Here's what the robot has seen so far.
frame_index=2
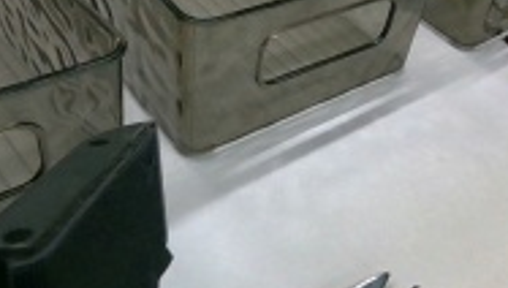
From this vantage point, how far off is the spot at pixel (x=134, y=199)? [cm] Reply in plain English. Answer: That's 9 centimetres.
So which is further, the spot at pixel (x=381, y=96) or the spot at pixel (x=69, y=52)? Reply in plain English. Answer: The spot at pixel (x=381, y=96) is farther.
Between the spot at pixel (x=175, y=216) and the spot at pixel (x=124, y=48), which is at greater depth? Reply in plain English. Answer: The more distant is the spot at pixel (x=175, y=216).
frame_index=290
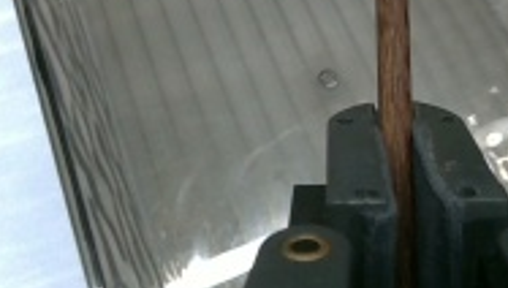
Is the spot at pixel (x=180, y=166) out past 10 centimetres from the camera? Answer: Yes
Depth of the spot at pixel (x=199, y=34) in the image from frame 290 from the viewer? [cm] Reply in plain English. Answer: It's roughly 22 centimetres from the lens.
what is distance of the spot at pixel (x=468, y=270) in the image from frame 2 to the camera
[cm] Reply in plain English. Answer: Depth: 25 centimetres.
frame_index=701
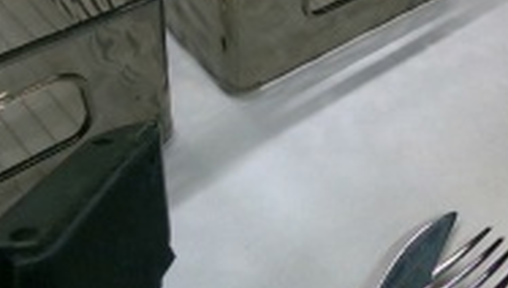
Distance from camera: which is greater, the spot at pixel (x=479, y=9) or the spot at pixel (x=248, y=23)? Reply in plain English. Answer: It would be the spot at pixel (x=479, y=9).
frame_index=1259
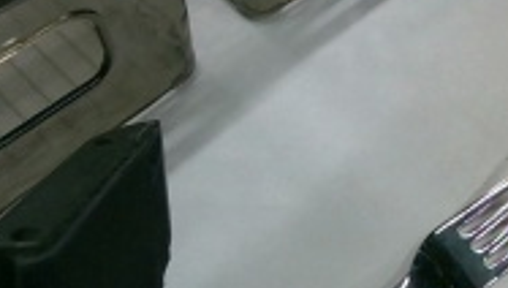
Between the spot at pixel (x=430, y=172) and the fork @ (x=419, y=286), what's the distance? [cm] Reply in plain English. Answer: About 4 centimetres apart.
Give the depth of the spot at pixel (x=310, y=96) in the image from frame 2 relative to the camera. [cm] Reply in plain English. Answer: Maybe 30 centimetres.
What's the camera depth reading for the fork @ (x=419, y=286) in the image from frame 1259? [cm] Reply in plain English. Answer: Somewhere near 18 centimetres.
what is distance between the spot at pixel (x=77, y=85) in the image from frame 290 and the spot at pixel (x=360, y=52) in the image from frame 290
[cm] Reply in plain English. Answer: Just about 10 centimetres.
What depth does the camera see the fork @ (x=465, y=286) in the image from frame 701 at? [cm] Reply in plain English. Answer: It's 21 centimetres away.
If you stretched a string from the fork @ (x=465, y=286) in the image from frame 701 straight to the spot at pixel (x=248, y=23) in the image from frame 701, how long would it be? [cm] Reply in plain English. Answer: approx 13 centimetres
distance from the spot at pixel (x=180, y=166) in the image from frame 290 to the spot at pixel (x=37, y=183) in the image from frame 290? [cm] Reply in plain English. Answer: 5 centimetres or so.
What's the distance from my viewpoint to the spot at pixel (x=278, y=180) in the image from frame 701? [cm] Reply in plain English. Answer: Approximately 23 centimetres.
